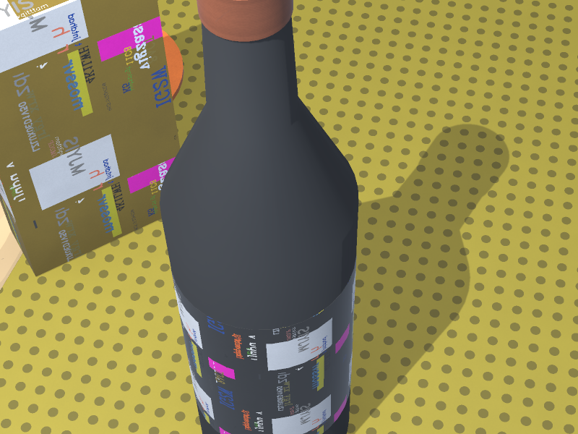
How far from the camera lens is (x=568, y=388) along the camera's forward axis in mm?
600

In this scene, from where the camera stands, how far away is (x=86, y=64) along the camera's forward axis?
1.801 feet

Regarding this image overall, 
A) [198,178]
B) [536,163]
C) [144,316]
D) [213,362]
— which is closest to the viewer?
[198,178]

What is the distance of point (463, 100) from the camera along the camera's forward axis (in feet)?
2.351

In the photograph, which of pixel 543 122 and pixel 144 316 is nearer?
pixel 144 316

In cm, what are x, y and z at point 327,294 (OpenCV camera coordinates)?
(1.5, 3.0, 44.9)

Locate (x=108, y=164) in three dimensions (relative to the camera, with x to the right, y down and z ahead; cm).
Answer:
(-9.4, -2.7, 60.9)

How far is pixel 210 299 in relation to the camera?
443 mm

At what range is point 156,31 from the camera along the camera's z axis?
0.557 m

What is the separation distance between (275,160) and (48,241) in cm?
26.5

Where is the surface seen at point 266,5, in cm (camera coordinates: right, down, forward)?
(-0.7, -6.3, 34.6)

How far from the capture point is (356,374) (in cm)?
60.7

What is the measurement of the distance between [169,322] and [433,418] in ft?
0.492

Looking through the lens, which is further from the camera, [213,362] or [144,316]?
[144,316]

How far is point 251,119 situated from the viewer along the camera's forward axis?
0.384m

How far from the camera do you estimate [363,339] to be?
24.38 inches

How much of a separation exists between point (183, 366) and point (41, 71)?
0.174 meters

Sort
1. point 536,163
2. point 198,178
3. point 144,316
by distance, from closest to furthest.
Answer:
1. point 198,178
2. point 144,316
3. point 536,163

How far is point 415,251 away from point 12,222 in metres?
0.222

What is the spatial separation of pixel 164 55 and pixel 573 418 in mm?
275

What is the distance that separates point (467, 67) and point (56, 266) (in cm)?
28.3

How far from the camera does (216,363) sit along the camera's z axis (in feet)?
1.590

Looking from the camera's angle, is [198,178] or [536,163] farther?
[536,163]
